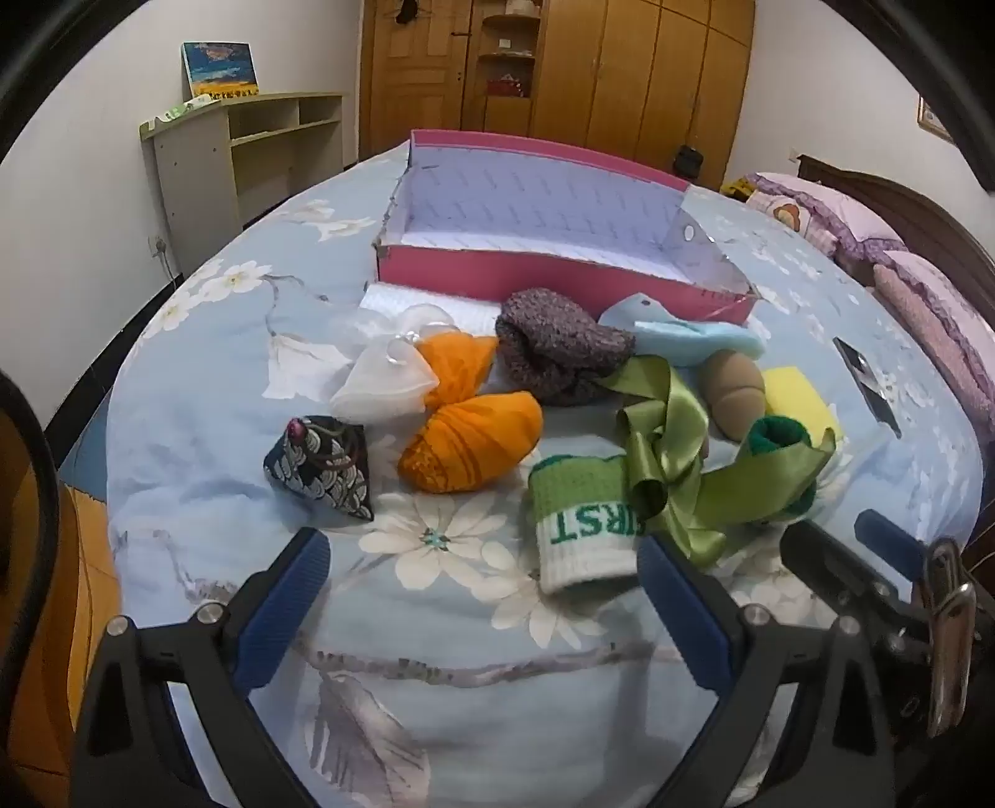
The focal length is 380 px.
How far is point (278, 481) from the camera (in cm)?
14.8
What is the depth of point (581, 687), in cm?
9.8
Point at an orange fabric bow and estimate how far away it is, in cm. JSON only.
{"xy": [478, 439], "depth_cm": 14.4}
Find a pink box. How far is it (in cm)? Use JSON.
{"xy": [489, 217], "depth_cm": 33.3}
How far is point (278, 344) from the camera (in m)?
0.203
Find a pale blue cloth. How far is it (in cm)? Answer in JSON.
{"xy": [685, 343], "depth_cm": 18.3}
